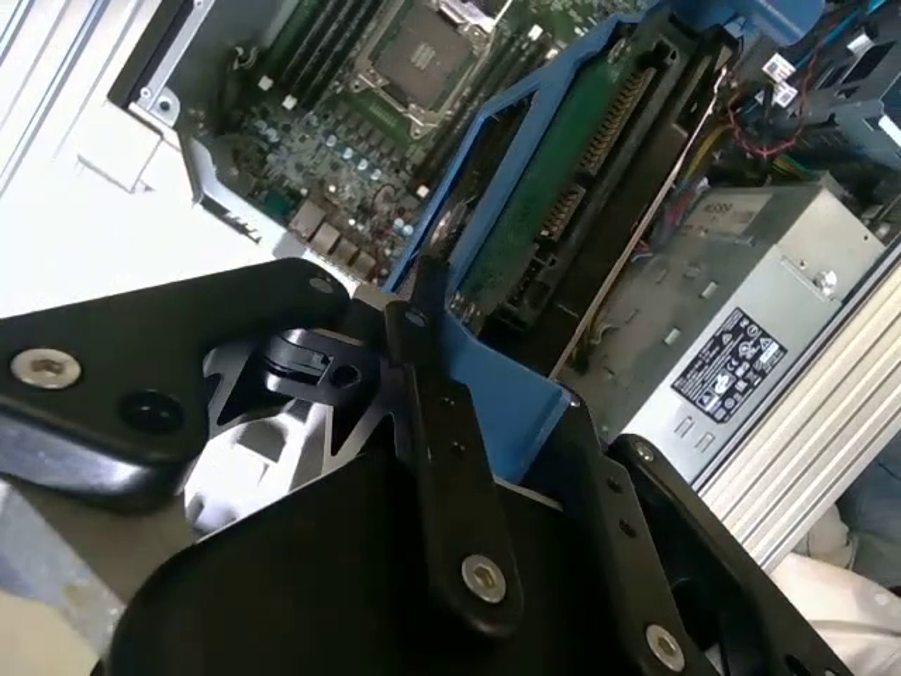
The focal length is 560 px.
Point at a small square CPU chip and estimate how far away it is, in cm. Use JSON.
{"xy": [427, 52], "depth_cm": 42.4}
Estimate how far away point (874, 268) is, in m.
0.350
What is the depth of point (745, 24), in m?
0.139
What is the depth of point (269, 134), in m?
0.421
